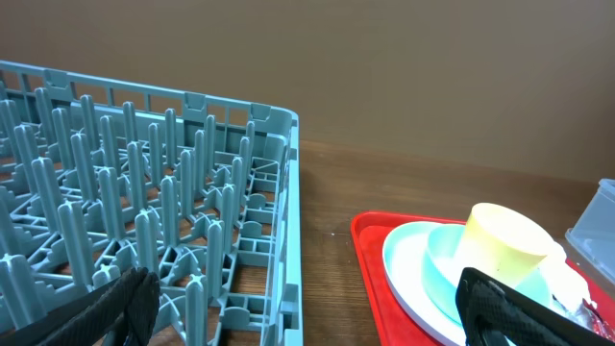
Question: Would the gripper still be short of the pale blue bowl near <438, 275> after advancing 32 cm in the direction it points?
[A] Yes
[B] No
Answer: [B]

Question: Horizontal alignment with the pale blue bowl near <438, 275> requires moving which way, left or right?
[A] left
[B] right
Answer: [B]

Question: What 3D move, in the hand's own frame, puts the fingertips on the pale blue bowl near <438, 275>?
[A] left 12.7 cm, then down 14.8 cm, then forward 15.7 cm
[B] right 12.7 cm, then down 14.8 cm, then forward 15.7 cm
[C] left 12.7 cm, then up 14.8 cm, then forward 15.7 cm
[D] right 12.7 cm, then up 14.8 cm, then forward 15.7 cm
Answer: [B]

